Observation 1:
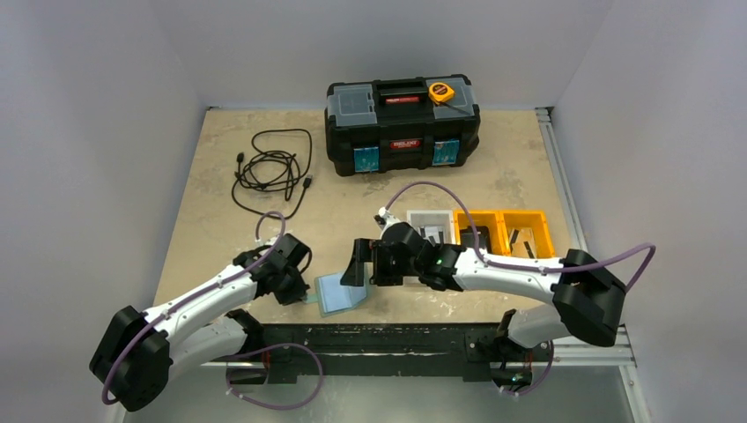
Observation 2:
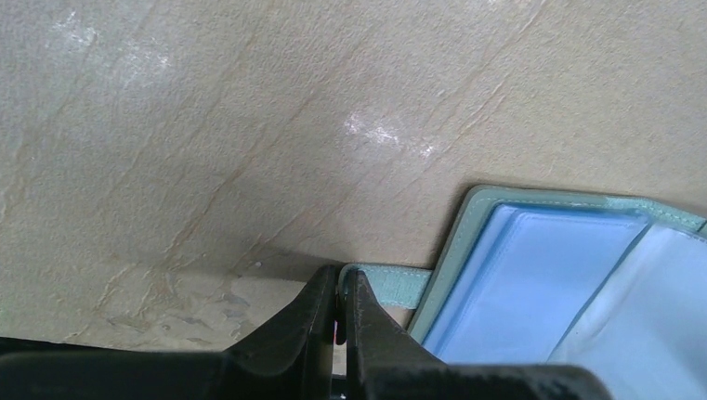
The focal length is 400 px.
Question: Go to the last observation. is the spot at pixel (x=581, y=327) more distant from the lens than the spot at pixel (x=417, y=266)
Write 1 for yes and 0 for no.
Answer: 1

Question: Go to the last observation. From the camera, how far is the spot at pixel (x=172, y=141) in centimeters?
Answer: 11.1

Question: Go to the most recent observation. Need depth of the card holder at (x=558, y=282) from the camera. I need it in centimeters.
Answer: 16.4

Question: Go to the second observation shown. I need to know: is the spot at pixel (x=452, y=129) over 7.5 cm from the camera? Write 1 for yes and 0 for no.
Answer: 1

